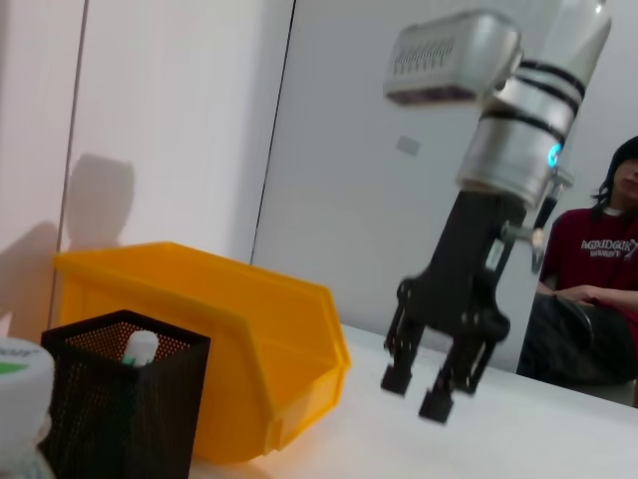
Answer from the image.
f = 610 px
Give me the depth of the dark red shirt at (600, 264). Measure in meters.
1.959 meters
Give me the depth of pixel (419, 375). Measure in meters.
0.687 meters
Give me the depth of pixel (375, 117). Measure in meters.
0.809 meters
